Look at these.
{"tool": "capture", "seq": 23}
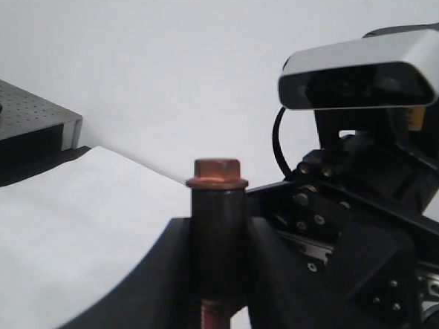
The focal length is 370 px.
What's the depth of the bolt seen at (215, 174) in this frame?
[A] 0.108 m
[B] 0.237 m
A
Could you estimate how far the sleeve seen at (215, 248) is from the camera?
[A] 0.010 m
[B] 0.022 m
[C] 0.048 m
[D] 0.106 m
D
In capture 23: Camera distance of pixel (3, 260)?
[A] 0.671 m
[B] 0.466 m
B
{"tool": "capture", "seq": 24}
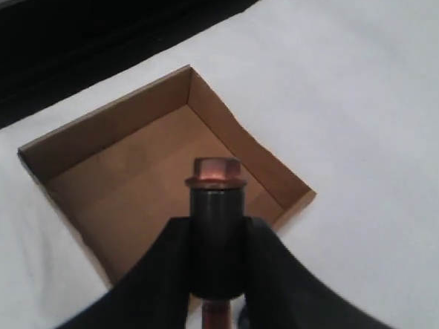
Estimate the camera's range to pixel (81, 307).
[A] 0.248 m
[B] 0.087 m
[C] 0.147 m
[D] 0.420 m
A
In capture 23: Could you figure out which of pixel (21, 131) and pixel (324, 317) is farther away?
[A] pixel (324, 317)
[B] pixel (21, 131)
B
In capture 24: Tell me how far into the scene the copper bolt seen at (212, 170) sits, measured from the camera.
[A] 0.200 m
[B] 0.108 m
B
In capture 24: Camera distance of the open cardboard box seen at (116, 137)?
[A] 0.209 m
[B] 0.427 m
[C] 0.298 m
C
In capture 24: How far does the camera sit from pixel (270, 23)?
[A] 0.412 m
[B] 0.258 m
A
